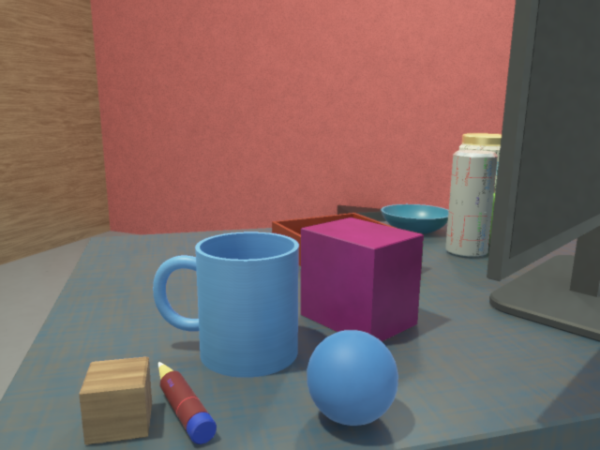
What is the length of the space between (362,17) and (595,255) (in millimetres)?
2485

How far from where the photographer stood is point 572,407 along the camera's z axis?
32.4cm

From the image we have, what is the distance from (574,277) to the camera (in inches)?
19.53

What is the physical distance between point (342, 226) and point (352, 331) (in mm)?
157

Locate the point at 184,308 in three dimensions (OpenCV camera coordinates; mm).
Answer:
(-111, 80, 473)

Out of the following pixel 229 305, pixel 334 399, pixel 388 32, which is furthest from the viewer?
pixel 388 32

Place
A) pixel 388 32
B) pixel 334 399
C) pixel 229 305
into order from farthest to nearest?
pixel 388 32 > pixel 229 305 > pixel 334 399

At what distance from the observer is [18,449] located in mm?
281

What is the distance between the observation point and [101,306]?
0.48 m

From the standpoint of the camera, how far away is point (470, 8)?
8.104ft

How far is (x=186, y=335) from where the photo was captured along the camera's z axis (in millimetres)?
420

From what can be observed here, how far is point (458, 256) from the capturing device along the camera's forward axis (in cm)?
63.9

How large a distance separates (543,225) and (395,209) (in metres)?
0.50

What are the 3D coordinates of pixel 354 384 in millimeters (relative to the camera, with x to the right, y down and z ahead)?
(31, 90, 278)

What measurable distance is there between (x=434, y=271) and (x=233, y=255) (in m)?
0.28

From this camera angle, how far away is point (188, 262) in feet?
1.23

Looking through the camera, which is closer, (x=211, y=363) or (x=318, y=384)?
(x=318, y=384)

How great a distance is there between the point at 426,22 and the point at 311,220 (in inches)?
88.06

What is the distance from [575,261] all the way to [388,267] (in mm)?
225

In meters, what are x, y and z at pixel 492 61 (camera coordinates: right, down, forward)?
(0.967, -0.821, 2.482)

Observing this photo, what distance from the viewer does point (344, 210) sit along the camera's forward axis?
112.26 inches

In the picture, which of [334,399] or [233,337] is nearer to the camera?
[334,399]
